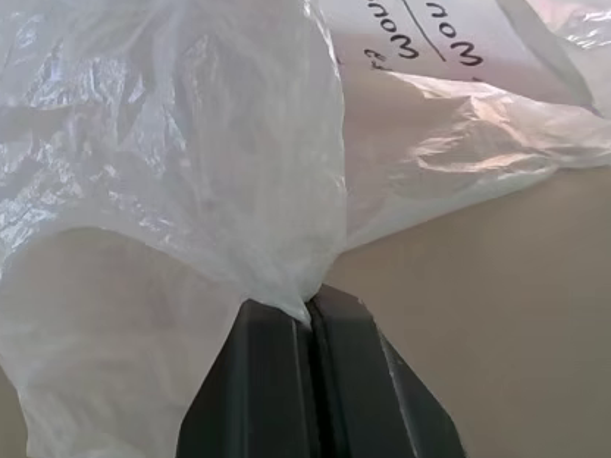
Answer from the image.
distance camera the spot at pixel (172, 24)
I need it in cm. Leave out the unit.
9.7
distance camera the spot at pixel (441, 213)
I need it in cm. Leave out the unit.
20.4
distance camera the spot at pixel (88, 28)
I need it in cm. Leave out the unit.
10.8
